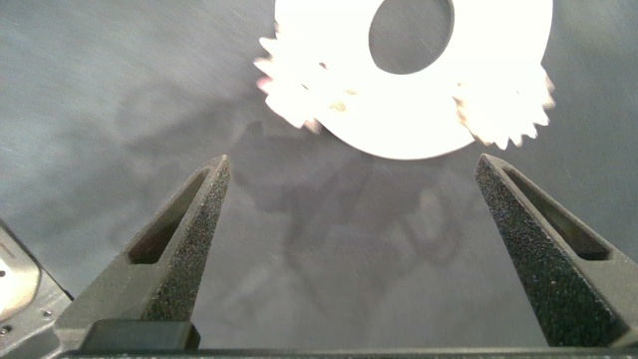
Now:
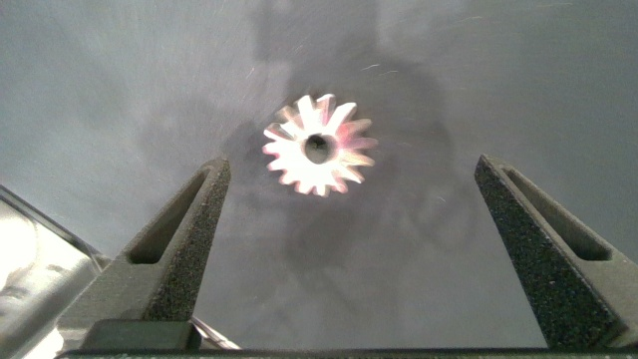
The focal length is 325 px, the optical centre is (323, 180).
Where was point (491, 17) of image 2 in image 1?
[436, 269]
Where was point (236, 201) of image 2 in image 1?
[233, 327]
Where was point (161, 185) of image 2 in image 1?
hidden
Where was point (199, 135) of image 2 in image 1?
[223, 282]
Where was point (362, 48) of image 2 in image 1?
[351, 264]
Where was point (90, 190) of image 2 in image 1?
hidden
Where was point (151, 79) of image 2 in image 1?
hidden
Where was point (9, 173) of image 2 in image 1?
[66, 267]
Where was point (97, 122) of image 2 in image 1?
hidden
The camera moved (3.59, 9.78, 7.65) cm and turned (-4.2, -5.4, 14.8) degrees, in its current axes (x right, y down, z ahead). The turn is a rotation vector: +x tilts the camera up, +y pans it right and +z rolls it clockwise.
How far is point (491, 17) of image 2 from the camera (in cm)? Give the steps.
Match in image 1: (436, 269)
Lens distortion: small
With the camera's turn undone = (436, 269) rotated by (4.2, 5.4, -14.8) degrees = (486, 211)
Shift in y = 211 − 17 = 194 px
Pixels from centre = 211 − 180 = 31 px
Depth = (focal length × move down − pixels from centre × move ahead) ÷ shift = (325 × 9.78 − 31 × 7.65) ÷ 194 = (3178.5 − 237.15) ÷ 194 = 2941.35 ÷ 194 = 15.2 cm
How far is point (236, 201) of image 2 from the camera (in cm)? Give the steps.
Match in image 1: (233, 327)
Lens distortion: small
With the camera's turn undone = (233, 327) rotated by (4.2, 5.4, -14.8) degrees = (303, 311)
Shift in y = 311 − 201 = 110 px
Pixels from centre = 311 − 180 = 131 px
Depth = (focal length × move down − pixels from centre × move ahead) ÷ shift = (325 × 9.78 − 131 × 7.65) ÷ 110 = (3178.5 − 1002.15) ÷ 110 = 2176.35 ÷ 110 = 19.8 cm
